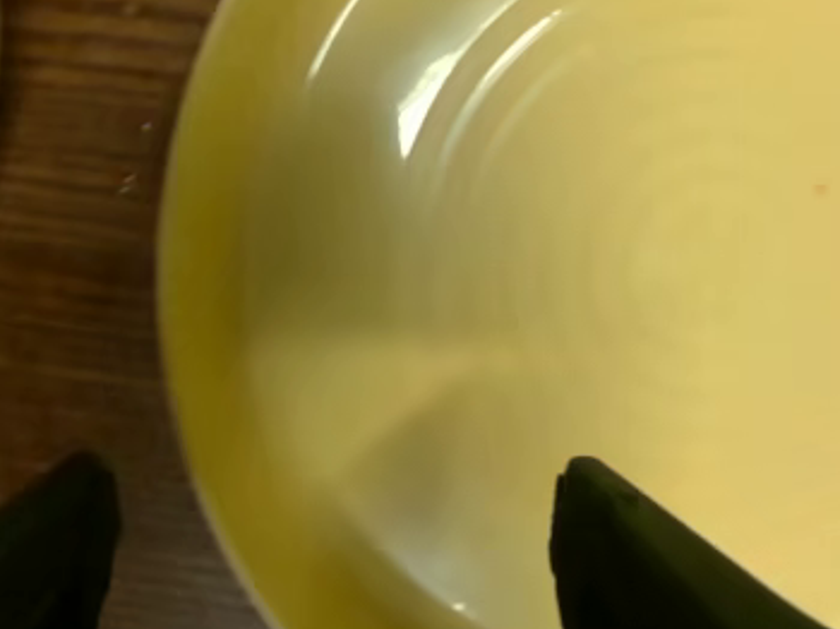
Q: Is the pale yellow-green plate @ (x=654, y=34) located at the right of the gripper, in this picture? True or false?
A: True
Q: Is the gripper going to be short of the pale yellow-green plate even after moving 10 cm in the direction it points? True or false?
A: False
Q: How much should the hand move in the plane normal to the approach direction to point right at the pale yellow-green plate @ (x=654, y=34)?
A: 5.8 cm to the right, 4.0 cm up
